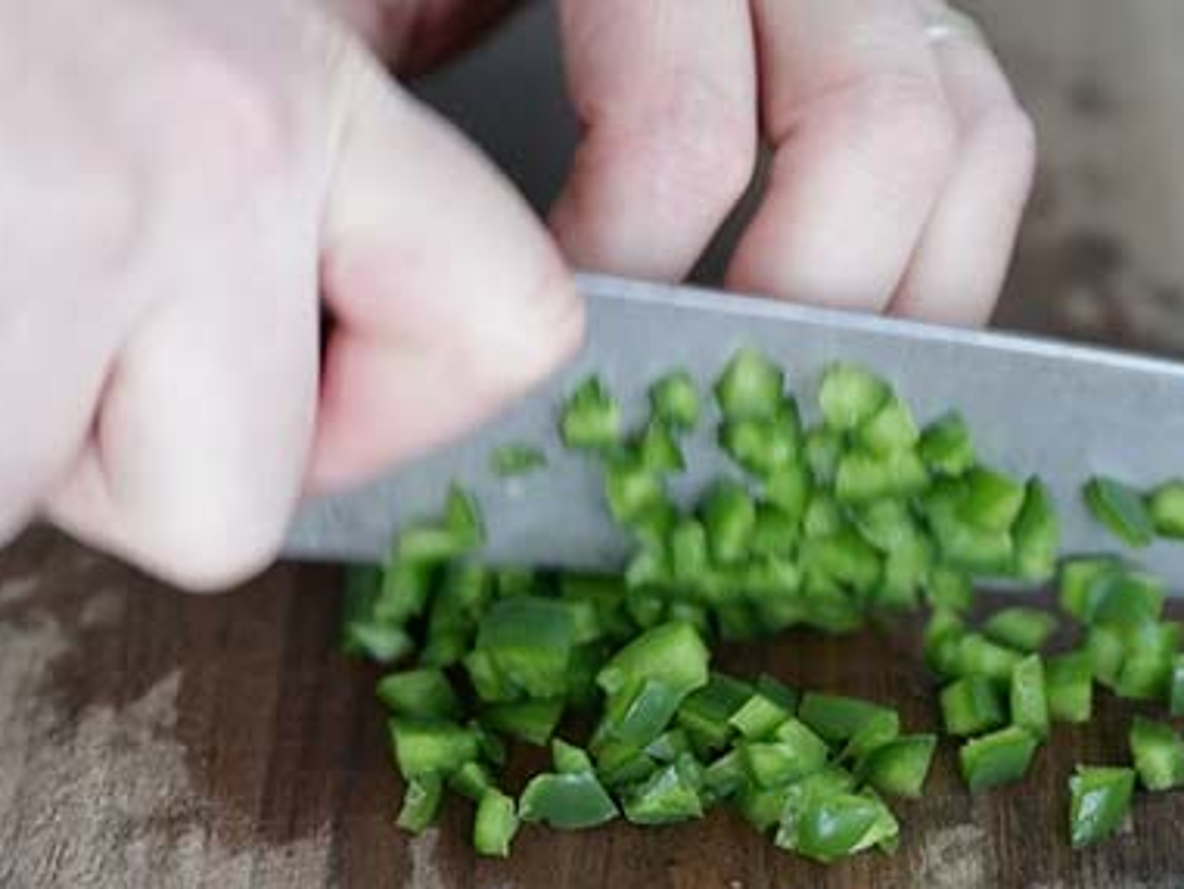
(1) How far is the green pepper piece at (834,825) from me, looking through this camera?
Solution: about 38.6 centimeters
